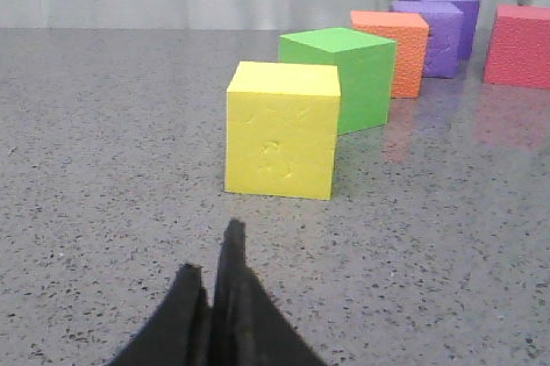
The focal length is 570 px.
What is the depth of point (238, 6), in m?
0.732
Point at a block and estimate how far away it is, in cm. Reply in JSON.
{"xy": [281, 105], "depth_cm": 30.2}
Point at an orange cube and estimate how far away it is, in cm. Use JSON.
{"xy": [405, 28], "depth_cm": 46.0}
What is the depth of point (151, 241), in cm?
28.3
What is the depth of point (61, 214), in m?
0.307
